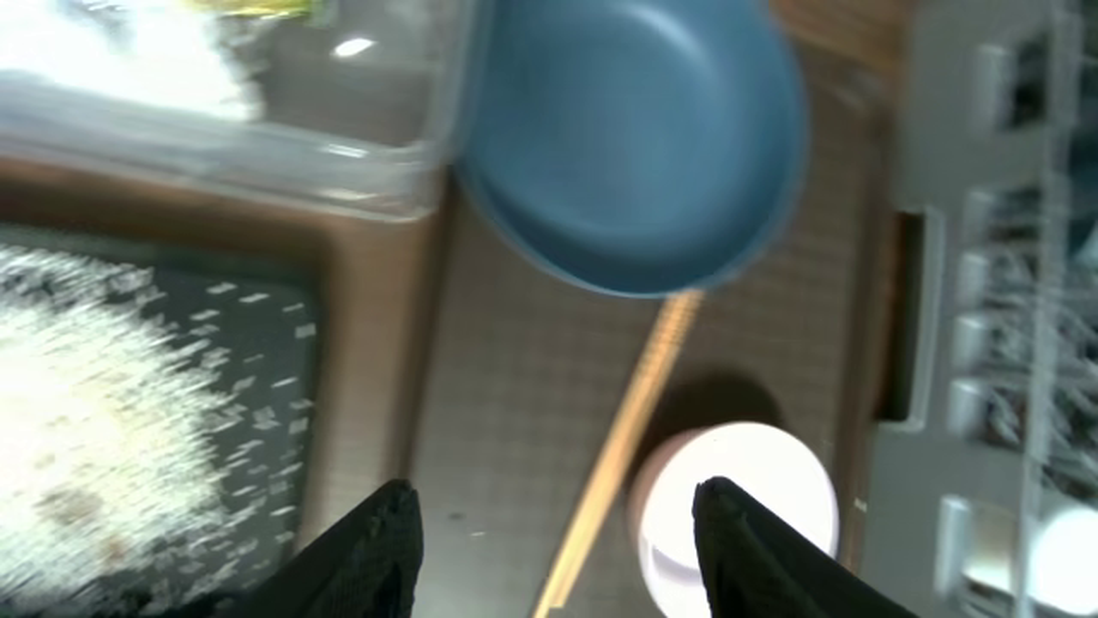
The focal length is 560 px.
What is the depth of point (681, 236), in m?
0.34
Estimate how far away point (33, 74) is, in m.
0.25
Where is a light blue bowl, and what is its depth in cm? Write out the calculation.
Position in the image: (630, 162)
Edges: (465, 148), (805, 148)
Span in pixels = 805 - 465 = 340 px
Actual span ≈ 19.1 cm
Depth = focal length · actual span / span in pixels = 560 · 19.1 / 340 = 31.5 cm
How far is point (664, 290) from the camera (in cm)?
30.0
